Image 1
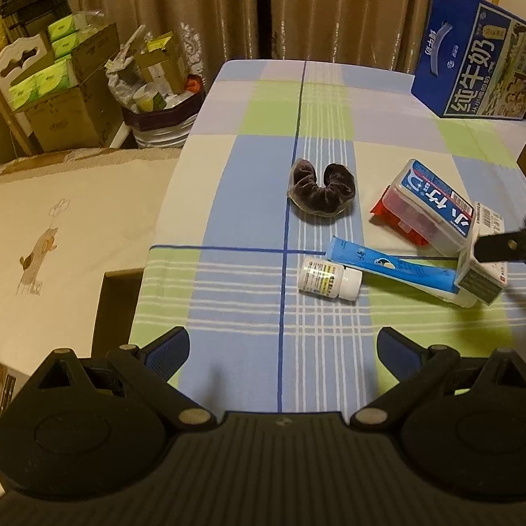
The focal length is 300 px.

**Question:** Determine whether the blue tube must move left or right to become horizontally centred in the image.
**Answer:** left

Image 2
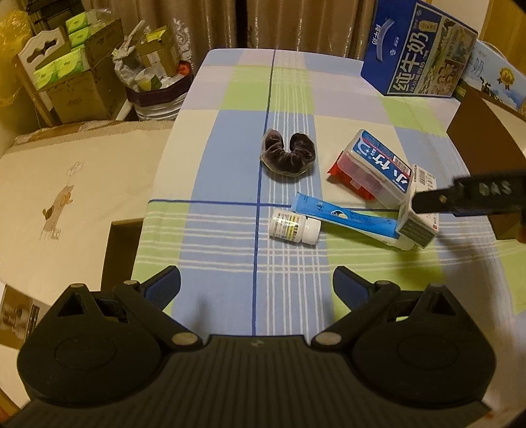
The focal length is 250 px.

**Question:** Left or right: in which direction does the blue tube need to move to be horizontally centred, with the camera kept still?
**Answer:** left

